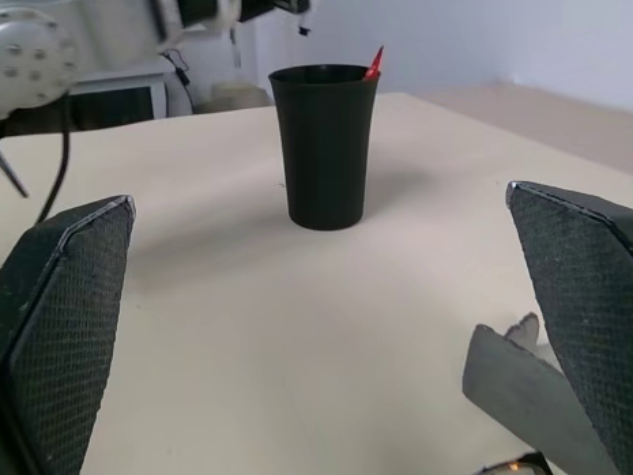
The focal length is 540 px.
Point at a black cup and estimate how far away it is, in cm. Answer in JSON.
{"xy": [320, 159], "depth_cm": 38.6}
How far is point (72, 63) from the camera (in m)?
0.282
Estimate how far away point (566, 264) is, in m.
0.083
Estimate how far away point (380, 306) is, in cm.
31.3
